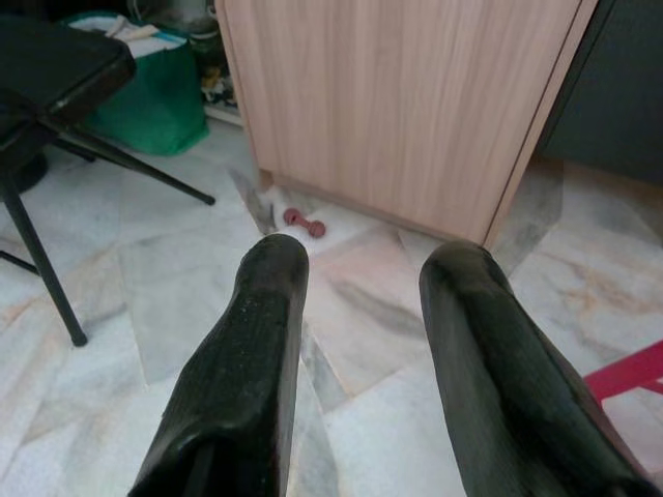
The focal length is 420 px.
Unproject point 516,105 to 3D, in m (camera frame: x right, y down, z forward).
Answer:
(0.267, -0.214, 0.621)

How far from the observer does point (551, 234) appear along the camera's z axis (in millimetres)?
1001

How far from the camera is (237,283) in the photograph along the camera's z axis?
3.32 inches

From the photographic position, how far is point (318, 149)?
2.909 feet

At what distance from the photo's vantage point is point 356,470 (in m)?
0.696

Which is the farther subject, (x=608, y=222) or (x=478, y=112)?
(x=608, y=222)

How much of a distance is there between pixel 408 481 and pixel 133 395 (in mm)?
513

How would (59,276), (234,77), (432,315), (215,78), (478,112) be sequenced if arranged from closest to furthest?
1. (432,315)
2. (478,112)
3. (234,77)
4. (59,276)
5. (215,78)

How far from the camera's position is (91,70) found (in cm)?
72.1

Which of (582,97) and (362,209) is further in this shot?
(362,209)

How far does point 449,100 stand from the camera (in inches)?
26.27

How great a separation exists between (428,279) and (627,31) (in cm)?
75.5

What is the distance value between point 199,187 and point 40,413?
0.604 metres

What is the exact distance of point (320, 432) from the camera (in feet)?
2.406

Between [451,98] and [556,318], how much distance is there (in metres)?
0.510

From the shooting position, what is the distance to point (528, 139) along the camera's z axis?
0.653 m

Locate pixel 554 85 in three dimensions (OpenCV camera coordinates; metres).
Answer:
(0.303, -0.227, 0.580)

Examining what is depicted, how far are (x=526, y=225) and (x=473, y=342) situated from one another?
1050 mm

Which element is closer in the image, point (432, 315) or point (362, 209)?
point (432, 315)

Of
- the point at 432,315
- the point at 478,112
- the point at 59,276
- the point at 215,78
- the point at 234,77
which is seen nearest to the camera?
the point at 432,315

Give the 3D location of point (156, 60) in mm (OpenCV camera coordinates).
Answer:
(-443, -469, 1037)

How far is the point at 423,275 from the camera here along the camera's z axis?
10.5 cm

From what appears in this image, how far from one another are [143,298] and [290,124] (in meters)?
0.484
